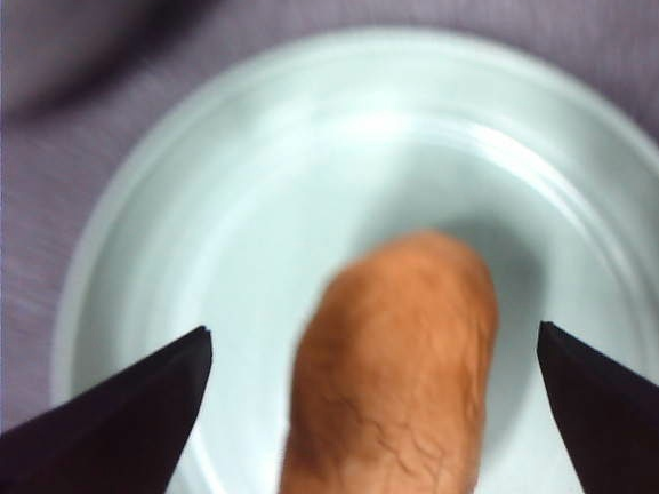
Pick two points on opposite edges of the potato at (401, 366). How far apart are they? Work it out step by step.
True span ≈ 4.4 cm
Endpoints: (295, 354), (487, 377)
Apparent span = √((487 − 295)² + (377 − 354)²) = 193 px
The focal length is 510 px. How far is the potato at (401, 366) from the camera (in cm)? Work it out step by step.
Distance from the camera = focal length × true span / apparent span = 510 × 4.4 / 193 = 11.6 cm
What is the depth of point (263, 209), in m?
0.179
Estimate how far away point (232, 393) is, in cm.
17.6
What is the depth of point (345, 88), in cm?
16.9
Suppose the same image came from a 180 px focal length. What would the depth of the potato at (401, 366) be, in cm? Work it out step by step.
Distance from the camera = focal length × true span / apparent span = 180 × 4.4 / 193 = 4.1 cm
